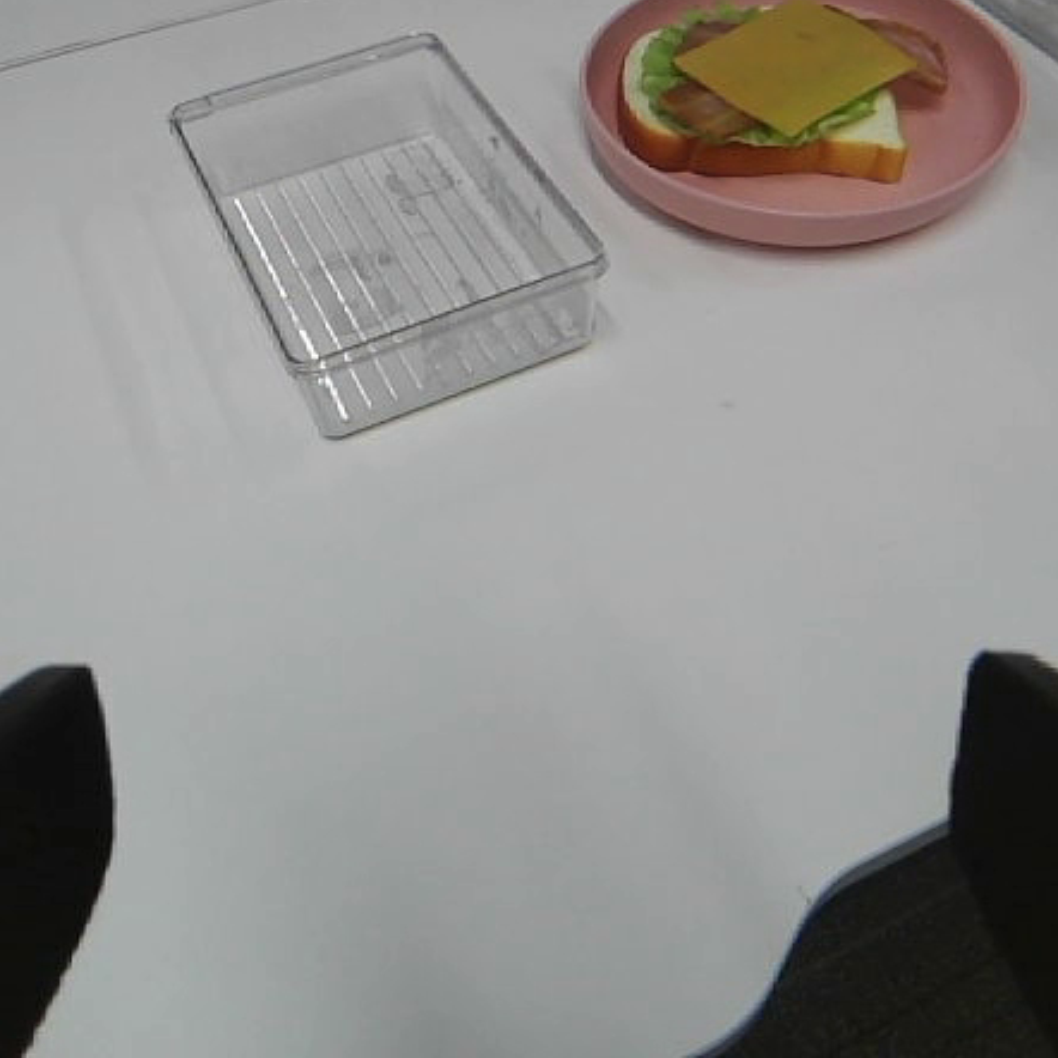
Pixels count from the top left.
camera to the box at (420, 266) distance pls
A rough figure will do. 538mm
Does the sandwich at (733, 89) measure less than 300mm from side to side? yes
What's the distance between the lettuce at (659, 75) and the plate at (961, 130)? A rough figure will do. 147mm
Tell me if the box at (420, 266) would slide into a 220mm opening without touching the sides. yes
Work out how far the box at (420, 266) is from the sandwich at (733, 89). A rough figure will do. 168mm
